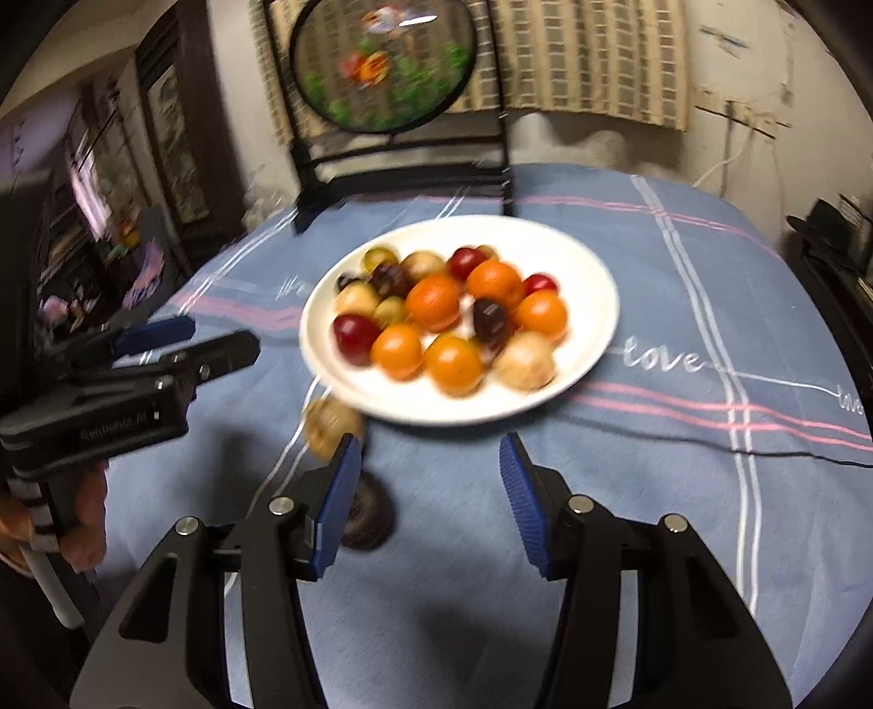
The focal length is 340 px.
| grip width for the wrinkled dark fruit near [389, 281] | 0.032 metres |
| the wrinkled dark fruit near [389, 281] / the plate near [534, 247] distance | 0.150 metres |
